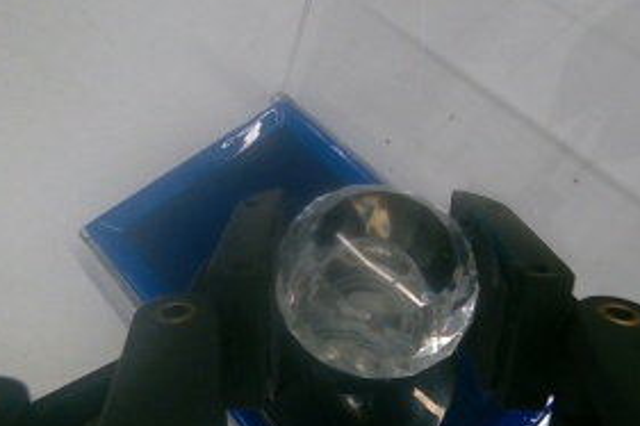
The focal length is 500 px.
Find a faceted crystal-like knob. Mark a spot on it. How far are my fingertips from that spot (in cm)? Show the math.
Where the fingertips would meet: pixel (366, 247), depth ≈ 11.2 cm
Faceted crystal-like knob: pixel (376, 263), depth ≈ 8.5 cm
Ahead = object depth − fingertip depth = 8.5 − 11.2 = -2.7 cm
Right of the fingertips ≈ 0.0 cm
Down from the fingertips ≈ 0.1 cm
Straight-line distance = √(ahead² + right² + down²) = √((-2.7)² + 0.0² + 0.1²) = 2.7 cm
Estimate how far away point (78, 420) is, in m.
0.065
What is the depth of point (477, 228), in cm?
9.0
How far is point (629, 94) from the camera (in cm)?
21.3
